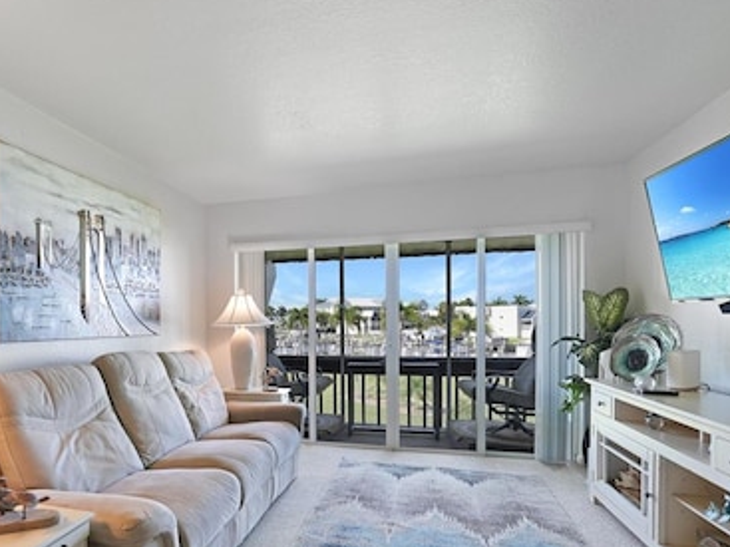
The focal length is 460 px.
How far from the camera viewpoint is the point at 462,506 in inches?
112

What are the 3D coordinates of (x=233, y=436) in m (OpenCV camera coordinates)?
(-0.83, 1.02, 2.63)

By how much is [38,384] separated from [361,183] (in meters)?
3.04

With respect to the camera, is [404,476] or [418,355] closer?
[404,476]

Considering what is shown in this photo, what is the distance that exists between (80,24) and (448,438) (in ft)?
13.8

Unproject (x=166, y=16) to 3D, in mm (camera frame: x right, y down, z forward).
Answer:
(-768, -953, 1720)

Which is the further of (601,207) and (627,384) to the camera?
(601,207)

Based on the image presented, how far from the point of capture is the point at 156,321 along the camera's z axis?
3249 millimetres

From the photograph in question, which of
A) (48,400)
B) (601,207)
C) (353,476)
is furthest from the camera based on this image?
(601,207)

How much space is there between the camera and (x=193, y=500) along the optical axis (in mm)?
1636

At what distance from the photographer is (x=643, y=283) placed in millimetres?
3786

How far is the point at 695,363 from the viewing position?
2789 millimetres

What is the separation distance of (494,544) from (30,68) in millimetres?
3205

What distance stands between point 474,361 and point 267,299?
2011 millimetres

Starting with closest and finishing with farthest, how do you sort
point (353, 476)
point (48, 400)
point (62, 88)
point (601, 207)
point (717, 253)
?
point (48, 400), point (62, 88), point (717, 253), point (353, 476), point (601, 207)

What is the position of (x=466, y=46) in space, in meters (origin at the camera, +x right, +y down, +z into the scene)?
(0.37, -0.93, 2.21)

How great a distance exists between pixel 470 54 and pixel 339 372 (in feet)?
9.94

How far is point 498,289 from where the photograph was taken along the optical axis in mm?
4312

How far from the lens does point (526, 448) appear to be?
4204 mm

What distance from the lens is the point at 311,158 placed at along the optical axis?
3395 mm

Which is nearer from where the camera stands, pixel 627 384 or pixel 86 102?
pixel 86 102

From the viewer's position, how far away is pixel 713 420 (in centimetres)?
205

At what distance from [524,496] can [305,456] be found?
164 cm
